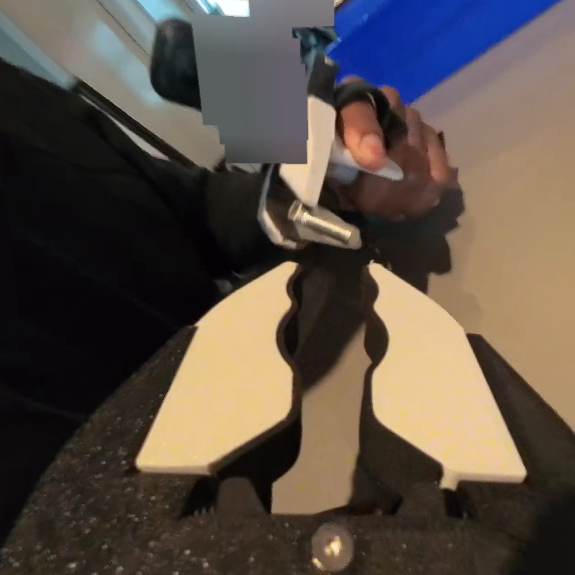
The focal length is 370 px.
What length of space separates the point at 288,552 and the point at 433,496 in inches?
0.93

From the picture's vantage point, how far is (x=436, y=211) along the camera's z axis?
264 mm

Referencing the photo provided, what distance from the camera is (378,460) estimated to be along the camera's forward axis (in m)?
0.07

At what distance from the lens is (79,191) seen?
10.98 inches

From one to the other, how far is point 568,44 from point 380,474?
14.81 inches

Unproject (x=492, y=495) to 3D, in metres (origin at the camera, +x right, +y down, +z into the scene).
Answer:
(0.033, 0.033, 0.054)

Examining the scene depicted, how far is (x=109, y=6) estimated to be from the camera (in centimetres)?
283.0

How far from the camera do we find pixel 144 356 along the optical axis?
26.5 cm

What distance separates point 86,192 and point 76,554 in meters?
0.28

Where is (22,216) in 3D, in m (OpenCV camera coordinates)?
(-0.157, -0.043, 0.244)

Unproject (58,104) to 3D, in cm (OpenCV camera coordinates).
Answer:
(-17.0, -13.9, 30.5)

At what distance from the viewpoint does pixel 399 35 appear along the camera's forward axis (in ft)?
1.20

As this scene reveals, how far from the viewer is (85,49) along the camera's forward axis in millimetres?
2541

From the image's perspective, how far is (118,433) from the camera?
7.0 centimetres

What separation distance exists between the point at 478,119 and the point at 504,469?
0.33 metres

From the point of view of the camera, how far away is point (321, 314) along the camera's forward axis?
0.941 feet

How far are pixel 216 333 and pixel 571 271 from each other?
173 millimetres

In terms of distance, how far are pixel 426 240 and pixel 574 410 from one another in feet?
0.48
